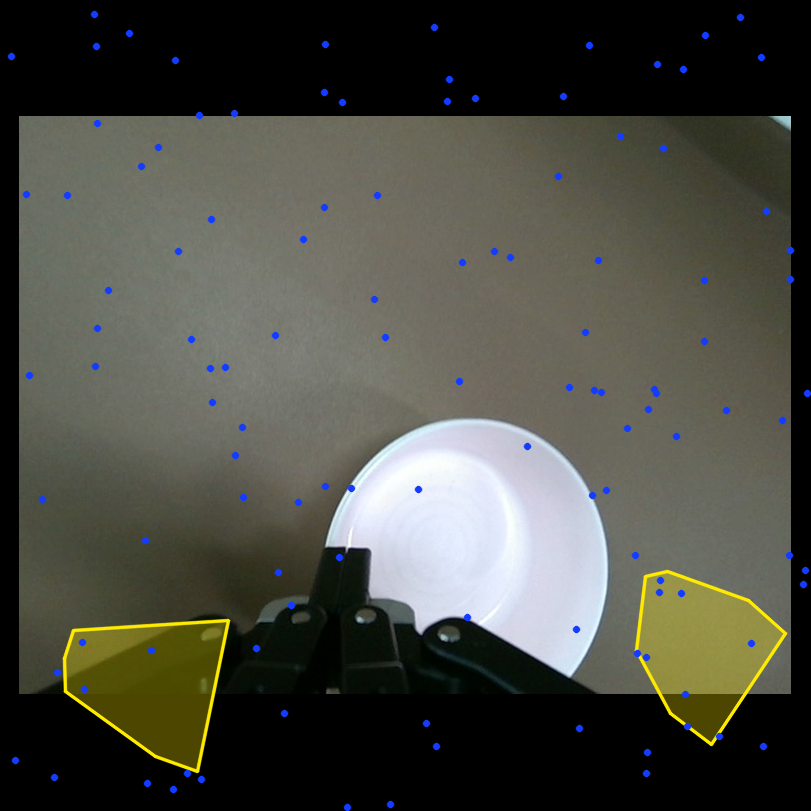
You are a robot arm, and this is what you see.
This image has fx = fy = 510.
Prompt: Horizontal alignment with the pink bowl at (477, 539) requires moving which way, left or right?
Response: Right

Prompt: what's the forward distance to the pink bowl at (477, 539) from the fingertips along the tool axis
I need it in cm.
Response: Approx. 6.9 centimeters

